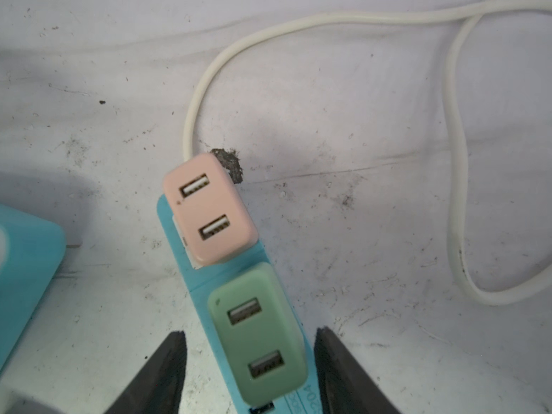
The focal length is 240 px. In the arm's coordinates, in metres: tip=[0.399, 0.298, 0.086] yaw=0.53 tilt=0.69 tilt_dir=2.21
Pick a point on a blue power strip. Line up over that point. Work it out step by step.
Blue power strip: at (296, 410)
Spot straight below the gripper: (245, 342)
Gap right in the image ≈ 0.021 m
Gap up in the image ≈ -0.039 m
Image right, in the arm's axes = (cos(yaw), sin(yaw)) = (cos(0.53), sin(0.53)) = (0.863, 0.506)
Image up, in the arm's axes = (-sin(yaw), cos(yaw)) = (-0.506, 0.863)
Move = gap right * image right + gap up * image up = 0.021 * (0.863, 0.506) + (-0.039) * (-0.506, 0.863) = (0.038, -0.023) m
New position = tip + move = (0.399, 0.298) + (0.038, -0.023) = (0.437, 0.275) m
Distance to move = sqrt(0.038^2 + (-0.023)^2) = 0.044 m
Lined up already (within 0.02 m)? 0.044 >= 0.02, so no
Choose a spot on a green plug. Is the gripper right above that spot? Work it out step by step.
Green plug: at (249, 306)
Spot straight below the gripper: (245, 342)
Gap right in the image ≈ 0.002 m
Gap up in the image ≈ 0.015 m
Image right, in the arm's axes = (cos(yaw), sin(yaw)) = (cos(0.53), sin(0.53)) = (0.863, 0.506)
Image up, in the arm's axes = (-sin(yaw), cos(yaw)) = (-0.506, 0.863)
Move = gap right * image right + gap up * image up = 0.002 * (0.863, 0.506) + 0.015 * (-0.506, 0.863) = (-0.006, 0.014) m
New position = tip + move = (0.399, 0.298) + (-0.006, 0.014) = (0.393, 0.312) m
Distance to move = sqrt((-0.006)^2 + 0.014^2) = 0.015 m
Lined up (within 0.02 m)? 0.015 < 0.02, so yes
